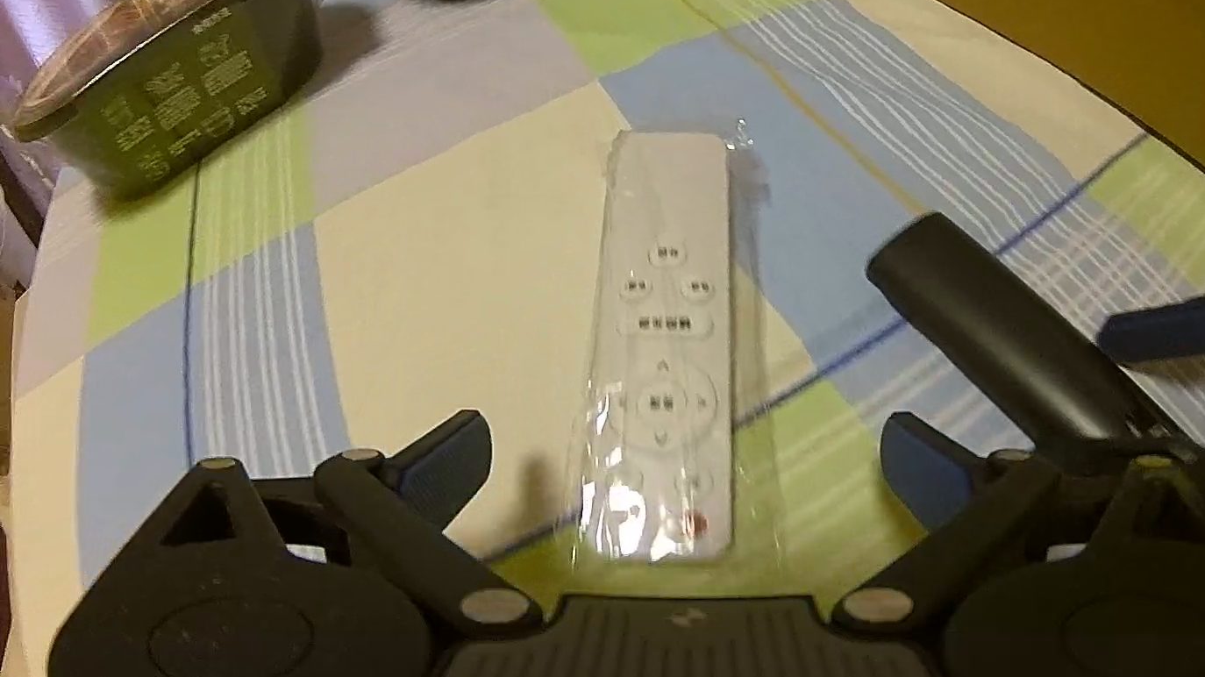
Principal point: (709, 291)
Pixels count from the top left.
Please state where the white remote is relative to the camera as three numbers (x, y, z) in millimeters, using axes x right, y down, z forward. (-7, 22, 194)
